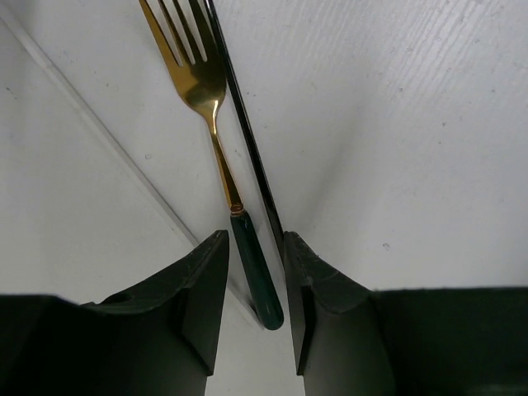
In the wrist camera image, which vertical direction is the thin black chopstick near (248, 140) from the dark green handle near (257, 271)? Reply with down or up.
Up.
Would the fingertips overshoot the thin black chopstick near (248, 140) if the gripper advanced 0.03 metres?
No.
